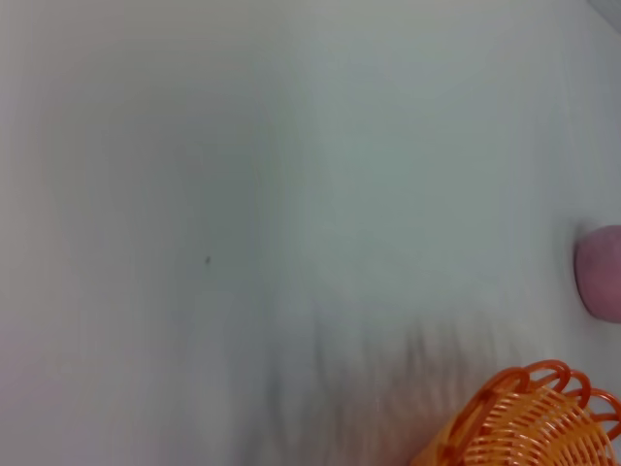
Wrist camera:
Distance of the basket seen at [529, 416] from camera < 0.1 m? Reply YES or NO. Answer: NO.
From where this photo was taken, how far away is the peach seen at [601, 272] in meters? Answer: 0.351
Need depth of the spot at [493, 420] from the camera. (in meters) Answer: 0.206
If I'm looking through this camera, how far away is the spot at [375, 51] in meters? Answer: 0.271
